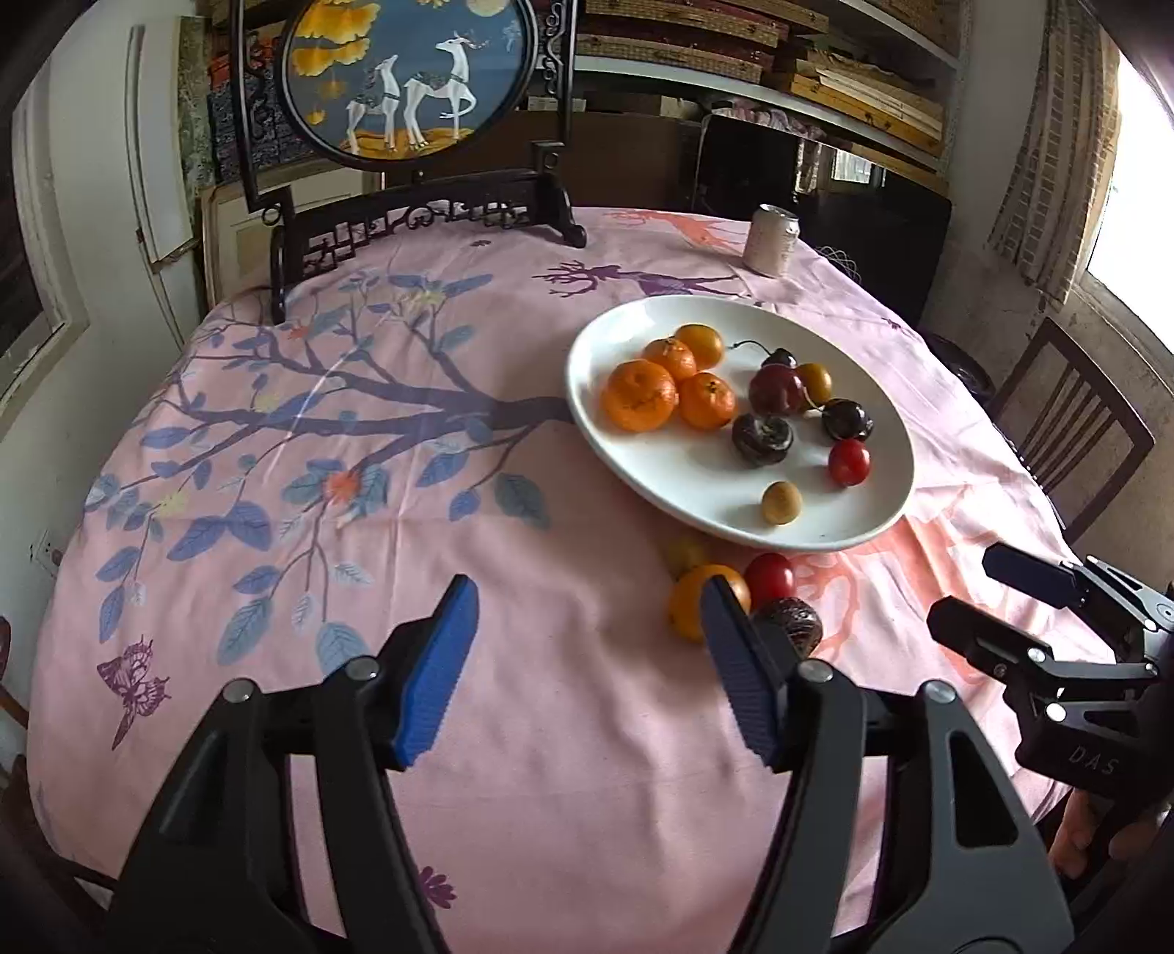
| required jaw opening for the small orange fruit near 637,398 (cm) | 4.2 |
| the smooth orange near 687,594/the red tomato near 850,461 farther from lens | red tomato |
